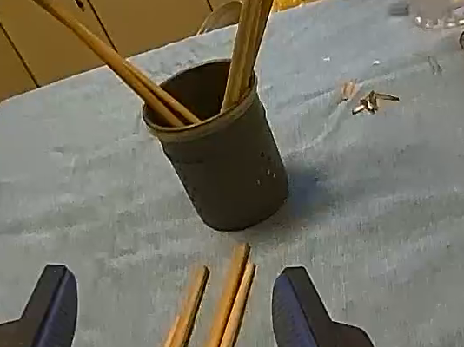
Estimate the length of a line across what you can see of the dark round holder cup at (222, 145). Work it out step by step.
Real size ≈ 12.3 cm
Edges: (180, 72), (265, 219)
Size in pixels = √((265 − 180)² + (219 − 72)²) = 170 px
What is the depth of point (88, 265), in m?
0.418
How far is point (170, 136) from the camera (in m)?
0.343
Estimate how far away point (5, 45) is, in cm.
180.7
